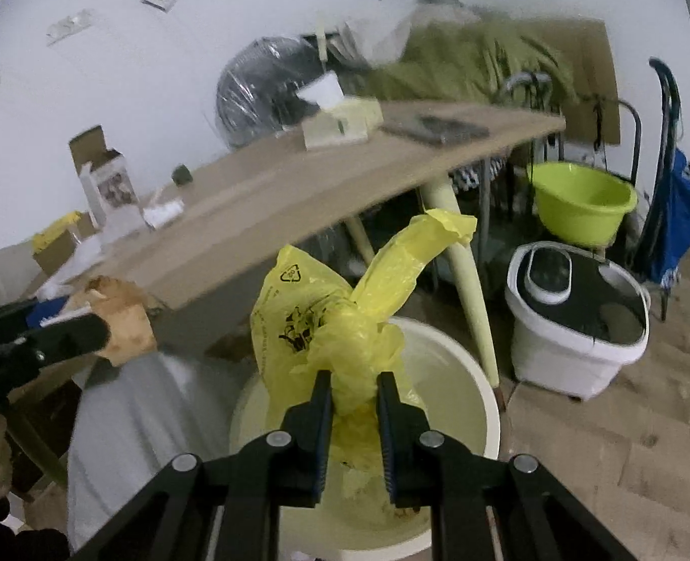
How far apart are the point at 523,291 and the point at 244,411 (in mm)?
613

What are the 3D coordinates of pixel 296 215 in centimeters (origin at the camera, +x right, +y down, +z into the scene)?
(-3.9, -5.1, 24.0)

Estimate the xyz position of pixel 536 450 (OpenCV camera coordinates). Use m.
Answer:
(0.495, 0.434, 0.595)

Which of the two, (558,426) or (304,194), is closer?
(304,194)

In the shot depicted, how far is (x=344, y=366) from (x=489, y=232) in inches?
50.47

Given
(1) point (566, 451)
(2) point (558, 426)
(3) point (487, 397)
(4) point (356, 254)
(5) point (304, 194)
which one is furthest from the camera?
(4) point (356, 254)

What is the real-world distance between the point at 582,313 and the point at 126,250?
32.38 inches

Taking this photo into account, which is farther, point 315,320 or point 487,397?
point 487,397

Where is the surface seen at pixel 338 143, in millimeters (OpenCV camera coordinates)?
(-10, -188, 393)

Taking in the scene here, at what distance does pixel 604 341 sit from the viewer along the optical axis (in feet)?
1.51

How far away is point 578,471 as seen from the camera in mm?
499

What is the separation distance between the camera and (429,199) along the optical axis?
40.2 cm

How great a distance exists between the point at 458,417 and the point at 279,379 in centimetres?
18.8

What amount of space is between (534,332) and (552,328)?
4.3 centimetres

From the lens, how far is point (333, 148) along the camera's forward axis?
1.274 feet

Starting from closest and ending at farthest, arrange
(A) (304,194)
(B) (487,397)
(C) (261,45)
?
(B) (487,397) < (A) (304,194) < (C) (261,45)

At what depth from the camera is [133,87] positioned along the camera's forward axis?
2.064ft

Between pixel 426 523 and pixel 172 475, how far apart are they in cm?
19.6

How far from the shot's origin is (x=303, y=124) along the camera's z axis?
0.39 m

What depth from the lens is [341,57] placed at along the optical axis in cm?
82.9

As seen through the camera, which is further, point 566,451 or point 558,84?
point 558,84

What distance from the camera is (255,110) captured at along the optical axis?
82.5 cm

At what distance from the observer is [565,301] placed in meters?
0.55
